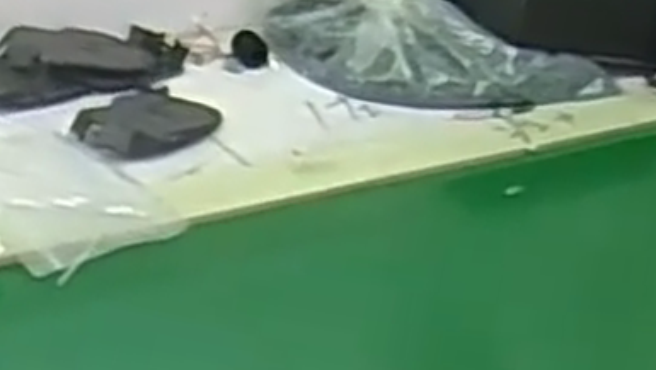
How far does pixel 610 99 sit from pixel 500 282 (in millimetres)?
184

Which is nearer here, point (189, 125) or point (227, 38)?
point (189, 125)

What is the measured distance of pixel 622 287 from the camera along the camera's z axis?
40.66 inches

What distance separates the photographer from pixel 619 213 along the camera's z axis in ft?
3.438

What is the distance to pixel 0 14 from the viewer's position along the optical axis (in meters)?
1.048

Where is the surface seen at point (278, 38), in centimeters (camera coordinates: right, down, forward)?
(-4.1, -12.1, 105.5)

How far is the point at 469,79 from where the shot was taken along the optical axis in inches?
39.38

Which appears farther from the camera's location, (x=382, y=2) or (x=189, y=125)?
(x=382, y=2)

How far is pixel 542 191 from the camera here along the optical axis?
3.398 ft

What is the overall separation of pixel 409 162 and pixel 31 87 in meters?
0.284

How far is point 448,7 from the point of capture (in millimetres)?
1062

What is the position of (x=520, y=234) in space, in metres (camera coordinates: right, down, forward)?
(0.153, 0.039, 1.021)

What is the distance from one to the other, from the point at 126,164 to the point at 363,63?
248 mm

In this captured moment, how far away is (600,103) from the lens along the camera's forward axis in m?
1.043

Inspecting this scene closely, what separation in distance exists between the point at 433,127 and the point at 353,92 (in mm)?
74

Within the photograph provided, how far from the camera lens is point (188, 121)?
0.899 m

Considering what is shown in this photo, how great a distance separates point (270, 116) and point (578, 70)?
27.5 centimetres

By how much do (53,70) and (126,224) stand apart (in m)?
0.241

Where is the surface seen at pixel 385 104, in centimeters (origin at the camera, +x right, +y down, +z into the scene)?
(4.5, -6.2, 99.0)

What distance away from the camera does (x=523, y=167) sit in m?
1.027
